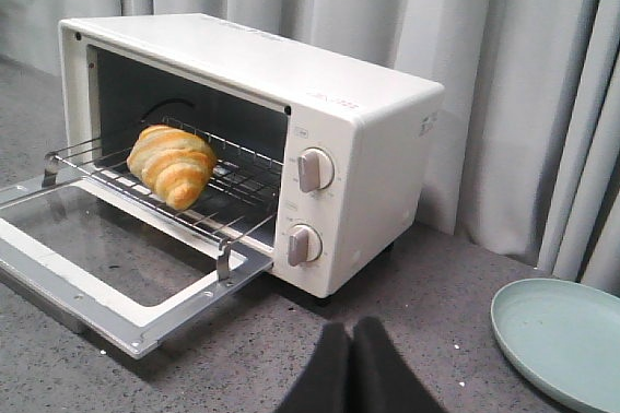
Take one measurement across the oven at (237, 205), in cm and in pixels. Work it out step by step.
Actual size ~ 37.3 cm
Endpoints: (55, 152), (382, 248)
Size in pixels = sqrt((382 - 55)**2 + (248 - 152)**2) = 341 px
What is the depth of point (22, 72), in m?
1.039
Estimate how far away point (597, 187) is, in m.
0.618
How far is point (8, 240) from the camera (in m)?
0.497
